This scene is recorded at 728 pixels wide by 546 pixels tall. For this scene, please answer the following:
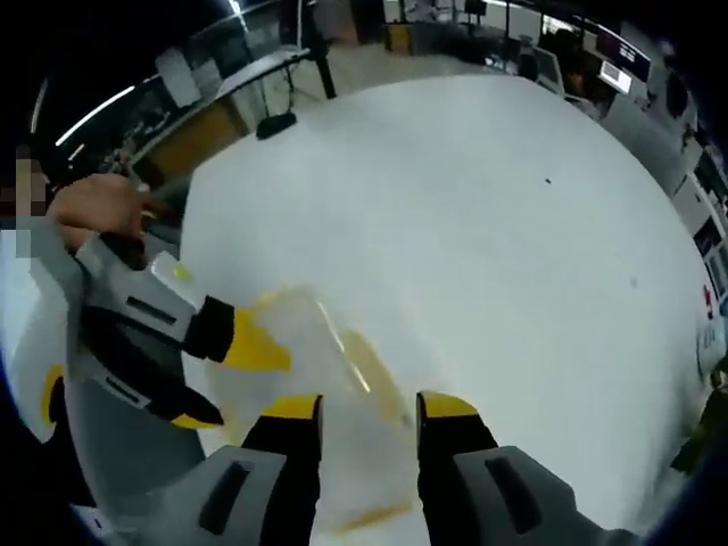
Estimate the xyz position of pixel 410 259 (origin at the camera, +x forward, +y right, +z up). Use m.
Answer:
(0.250, 0.043, 0.022)

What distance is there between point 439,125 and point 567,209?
267 millimetres

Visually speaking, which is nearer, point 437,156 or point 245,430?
point 245,430

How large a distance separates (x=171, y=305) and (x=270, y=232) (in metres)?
0.238

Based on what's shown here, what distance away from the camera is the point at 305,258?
0.270 m

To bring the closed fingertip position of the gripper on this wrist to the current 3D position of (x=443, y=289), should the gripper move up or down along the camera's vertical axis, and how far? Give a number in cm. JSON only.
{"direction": "up", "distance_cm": 4.7}

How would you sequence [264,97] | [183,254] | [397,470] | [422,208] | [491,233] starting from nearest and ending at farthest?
[397,470]
[491,233]
[422,208]
[183,254]
[264,97]

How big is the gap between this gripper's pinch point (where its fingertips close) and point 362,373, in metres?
0.087

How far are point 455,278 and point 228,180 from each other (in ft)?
1.440

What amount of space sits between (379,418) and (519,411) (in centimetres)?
13.2

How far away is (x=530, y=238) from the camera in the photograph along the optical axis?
24.0cm

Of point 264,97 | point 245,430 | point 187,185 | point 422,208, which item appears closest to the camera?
point 245,430

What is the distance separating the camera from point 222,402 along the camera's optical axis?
20.9cm

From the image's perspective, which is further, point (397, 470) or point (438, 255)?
point (438, 255)

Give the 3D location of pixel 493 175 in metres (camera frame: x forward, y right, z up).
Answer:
(0.291, 0.180, 0.152)

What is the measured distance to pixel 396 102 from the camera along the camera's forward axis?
1.407ft

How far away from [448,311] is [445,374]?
0.061 metres

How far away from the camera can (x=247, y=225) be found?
0.312 m

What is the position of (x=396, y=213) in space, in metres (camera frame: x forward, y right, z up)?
(0.281, 0.033, 0.081)

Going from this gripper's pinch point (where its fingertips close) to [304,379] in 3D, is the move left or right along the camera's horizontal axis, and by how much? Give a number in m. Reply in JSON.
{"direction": "left", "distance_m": 0.073}

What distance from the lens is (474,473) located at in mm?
45

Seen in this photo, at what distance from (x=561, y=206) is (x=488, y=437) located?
13.59 inches

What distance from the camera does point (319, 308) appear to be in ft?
0.791

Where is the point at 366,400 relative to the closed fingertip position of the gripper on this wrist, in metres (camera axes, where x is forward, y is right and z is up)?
(0.068, -0.013, -0.052)

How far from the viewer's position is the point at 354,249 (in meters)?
0.266

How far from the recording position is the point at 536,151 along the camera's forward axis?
0.311 m

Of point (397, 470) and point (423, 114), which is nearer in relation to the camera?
point (397, 470)
